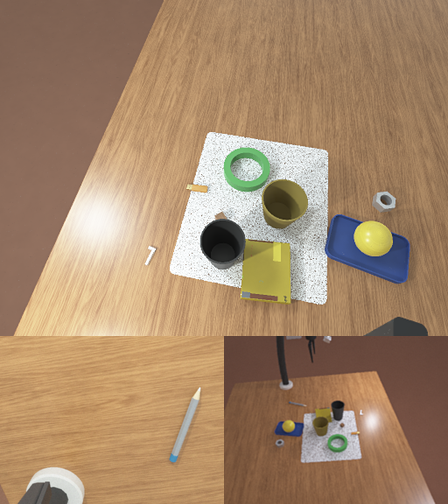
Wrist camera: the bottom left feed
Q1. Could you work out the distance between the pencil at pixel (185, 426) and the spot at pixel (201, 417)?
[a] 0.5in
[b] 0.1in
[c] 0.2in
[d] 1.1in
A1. [d]

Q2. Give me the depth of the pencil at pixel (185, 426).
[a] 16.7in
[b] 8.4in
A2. [a]

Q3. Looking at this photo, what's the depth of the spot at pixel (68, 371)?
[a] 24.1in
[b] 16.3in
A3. [b]

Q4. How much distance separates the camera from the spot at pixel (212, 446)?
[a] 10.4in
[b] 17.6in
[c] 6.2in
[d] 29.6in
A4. [b]

